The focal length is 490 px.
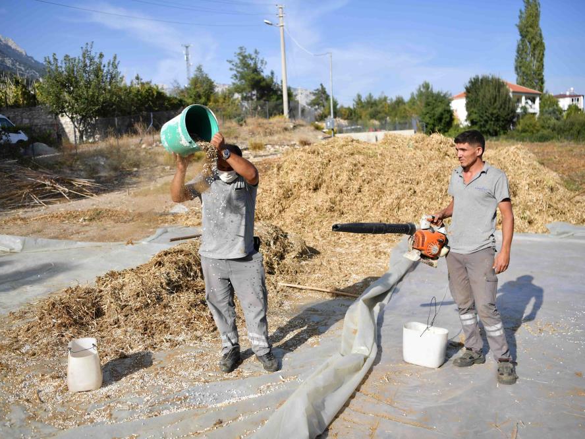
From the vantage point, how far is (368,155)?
954 centimetres

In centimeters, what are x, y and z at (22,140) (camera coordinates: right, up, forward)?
(-833, 243, 1485)

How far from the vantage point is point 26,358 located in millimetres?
3437

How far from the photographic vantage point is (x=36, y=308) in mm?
4302

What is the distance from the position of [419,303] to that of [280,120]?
25148 millimetres

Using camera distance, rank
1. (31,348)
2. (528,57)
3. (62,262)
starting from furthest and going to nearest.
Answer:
(528,57)
(62,262)
(31,348)

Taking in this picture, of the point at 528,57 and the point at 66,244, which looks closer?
the point at 66,244

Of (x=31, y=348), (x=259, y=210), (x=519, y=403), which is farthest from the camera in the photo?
(x=259, y=210)

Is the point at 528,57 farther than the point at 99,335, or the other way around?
the point at 528,57

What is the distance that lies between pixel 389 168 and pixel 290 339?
18.9 feet

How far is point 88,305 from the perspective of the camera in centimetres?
416

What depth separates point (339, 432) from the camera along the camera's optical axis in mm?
2479

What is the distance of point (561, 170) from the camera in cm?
1423

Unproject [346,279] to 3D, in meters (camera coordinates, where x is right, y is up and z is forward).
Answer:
(0.61, -0.68, 5.55)

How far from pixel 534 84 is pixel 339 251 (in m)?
55.3

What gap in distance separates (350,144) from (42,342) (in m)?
7.27

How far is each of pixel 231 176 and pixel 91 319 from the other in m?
1.98

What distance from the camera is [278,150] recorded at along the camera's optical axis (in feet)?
66.4

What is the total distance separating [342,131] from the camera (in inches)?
1346

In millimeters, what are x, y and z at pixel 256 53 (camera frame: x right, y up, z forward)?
(-2913, 13424, 39476)

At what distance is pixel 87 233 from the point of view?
7.83m

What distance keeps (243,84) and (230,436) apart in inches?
1537

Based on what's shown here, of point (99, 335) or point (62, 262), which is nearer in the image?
point (99, 335)
